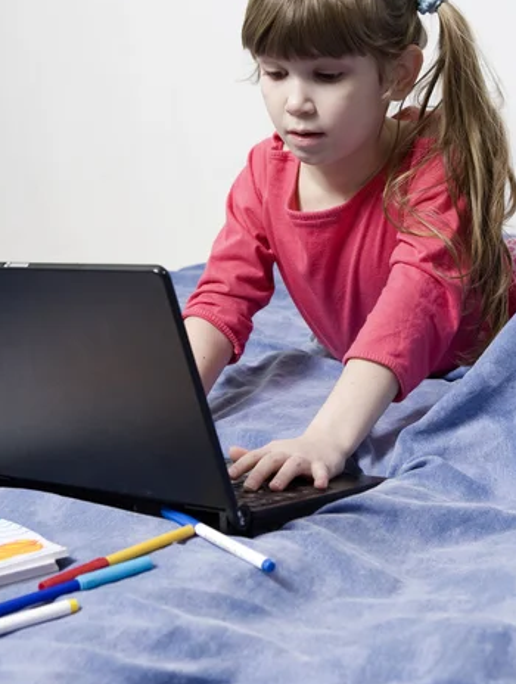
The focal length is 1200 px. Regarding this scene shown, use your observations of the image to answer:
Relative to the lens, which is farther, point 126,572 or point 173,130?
point 173,130

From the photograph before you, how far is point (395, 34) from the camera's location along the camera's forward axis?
1271mm

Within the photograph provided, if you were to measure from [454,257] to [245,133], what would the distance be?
1665 mm

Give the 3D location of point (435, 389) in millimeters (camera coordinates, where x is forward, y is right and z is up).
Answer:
(1374, 204, -55)

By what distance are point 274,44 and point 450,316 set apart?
33 centimetres

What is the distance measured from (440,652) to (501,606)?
0.27ft

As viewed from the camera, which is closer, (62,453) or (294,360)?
(62,453)

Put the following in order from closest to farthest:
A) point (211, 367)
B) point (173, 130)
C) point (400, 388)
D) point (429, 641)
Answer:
point (429, 641)
point (400, 388)
point (211, 367)
point (173, 130)

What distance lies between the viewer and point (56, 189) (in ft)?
10.6

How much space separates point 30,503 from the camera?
1012 millimetres

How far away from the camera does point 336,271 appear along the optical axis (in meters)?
1.45

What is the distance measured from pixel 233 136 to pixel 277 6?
1.71 meters

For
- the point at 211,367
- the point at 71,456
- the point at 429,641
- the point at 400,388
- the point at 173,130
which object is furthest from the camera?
the point at 173,130

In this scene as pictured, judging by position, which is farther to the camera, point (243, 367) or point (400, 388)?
point (243, 367)

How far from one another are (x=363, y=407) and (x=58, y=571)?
0.38m

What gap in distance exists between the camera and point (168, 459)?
0.92 m

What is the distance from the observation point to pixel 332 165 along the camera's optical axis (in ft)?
4.57

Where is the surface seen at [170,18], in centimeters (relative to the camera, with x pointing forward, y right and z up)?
(291, -21, 79)

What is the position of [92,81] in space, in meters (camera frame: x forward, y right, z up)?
(3.08, -0.43, 0.67)

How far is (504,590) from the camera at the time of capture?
0.80m

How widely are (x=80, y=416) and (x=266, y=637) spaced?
277mm

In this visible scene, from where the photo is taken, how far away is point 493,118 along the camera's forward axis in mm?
1370

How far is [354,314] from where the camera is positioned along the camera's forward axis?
4.82 ft
